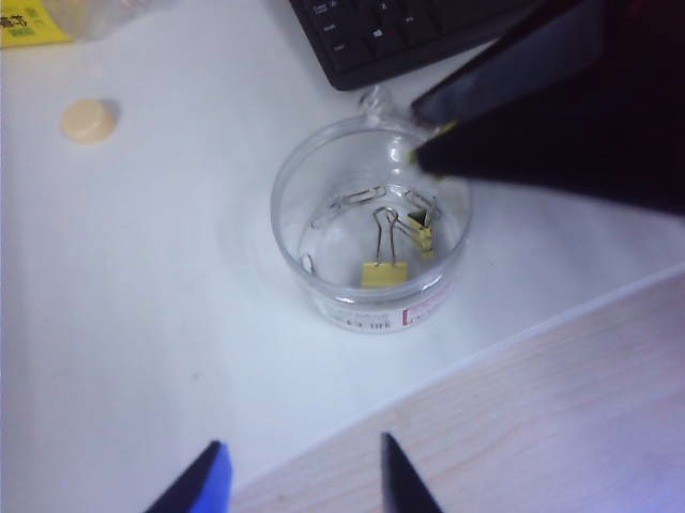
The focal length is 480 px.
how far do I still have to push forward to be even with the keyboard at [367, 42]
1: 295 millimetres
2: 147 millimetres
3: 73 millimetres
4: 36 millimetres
1
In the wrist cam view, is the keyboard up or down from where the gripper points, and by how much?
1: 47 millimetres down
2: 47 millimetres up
2
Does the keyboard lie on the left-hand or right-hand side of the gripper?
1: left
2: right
2
